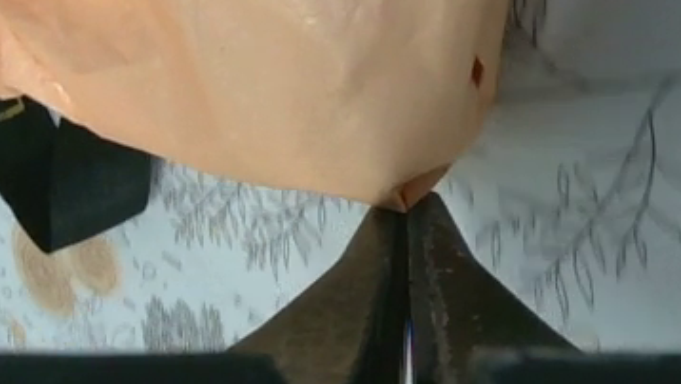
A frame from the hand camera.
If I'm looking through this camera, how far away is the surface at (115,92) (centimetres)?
14.0 cm.
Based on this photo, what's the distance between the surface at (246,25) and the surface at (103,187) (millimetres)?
127 mm.
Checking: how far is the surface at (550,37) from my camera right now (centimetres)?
13.6 cm.
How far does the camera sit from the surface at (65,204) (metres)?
0.234 m.
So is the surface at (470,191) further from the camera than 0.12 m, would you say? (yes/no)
Yes.
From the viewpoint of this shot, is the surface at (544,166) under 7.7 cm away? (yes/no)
No.
